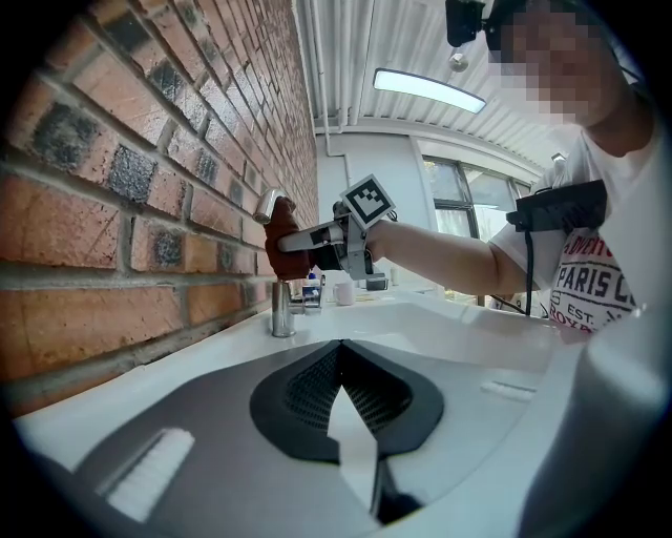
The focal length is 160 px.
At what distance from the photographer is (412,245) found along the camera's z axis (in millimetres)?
227

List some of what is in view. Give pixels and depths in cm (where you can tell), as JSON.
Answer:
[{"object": "faucet", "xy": [279, 294]}, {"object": "cloth", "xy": [278, 233], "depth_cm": 23.4}]

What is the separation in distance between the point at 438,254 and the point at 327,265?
18.1 cm

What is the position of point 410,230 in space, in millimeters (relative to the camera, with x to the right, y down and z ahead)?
(113, -57, 229)

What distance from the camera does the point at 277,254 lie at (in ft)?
0.78

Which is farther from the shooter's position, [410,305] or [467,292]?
[410,305]

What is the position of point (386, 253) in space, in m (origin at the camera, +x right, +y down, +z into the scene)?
(0.081, -0.022, 0.250)

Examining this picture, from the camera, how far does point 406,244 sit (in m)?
0.23

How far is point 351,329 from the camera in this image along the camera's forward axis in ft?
1.45

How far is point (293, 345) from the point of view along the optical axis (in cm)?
22.7

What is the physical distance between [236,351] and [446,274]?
0.32m

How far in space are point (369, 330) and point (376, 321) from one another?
1.43 inches

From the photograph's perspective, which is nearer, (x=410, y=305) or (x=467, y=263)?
(x=467, y=263)

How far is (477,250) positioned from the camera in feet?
0.61

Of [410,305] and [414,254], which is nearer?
[414,254]

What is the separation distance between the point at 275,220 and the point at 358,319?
0.36 meters

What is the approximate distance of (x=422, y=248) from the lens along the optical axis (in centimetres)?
22.1

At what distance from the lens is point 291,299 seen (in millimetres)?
272
